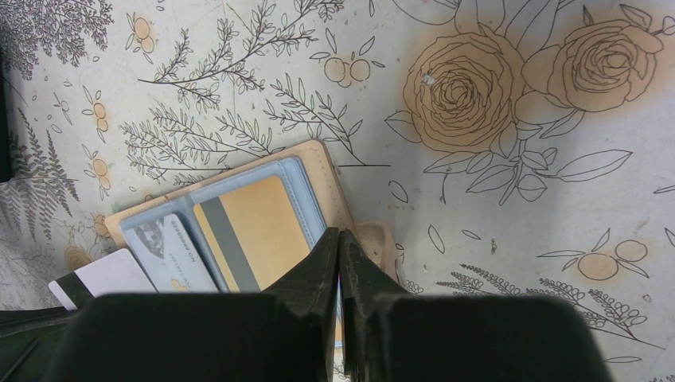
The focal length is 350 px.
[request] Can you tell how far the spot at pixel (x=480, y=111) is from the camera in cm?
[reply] 12 cm
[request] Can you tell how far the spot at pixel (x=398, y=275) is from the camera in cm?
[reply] 15 cm
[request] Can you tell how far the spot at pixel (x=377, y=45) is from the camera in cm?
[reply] 13 cm
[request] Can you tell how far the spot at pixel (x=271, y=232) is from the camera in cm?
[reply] 16 cm
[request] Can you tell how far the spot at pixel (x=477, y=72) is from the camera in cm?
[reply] 12 cm
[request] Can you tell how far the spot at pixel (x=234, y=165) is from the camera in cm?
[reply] 17 cm
